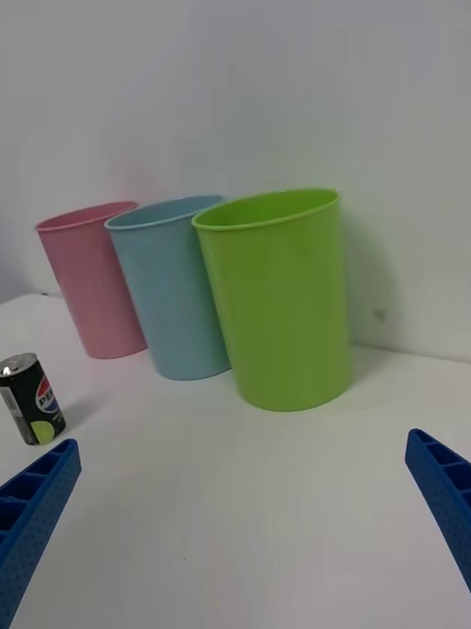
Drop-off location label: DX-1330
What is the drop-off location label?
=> DX-1330
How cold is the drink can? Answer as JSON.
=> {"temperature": null, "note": "can't tell from the photo"}
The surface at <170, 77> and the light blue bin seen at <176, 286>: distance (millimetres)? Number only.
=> 296
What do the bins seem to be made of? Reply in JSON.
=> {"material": "plastic"}
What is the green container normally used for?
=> It is normally used for holding waste or other items.
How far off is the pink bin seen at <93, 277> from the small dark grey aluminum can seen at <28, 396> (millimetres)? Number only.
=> 210
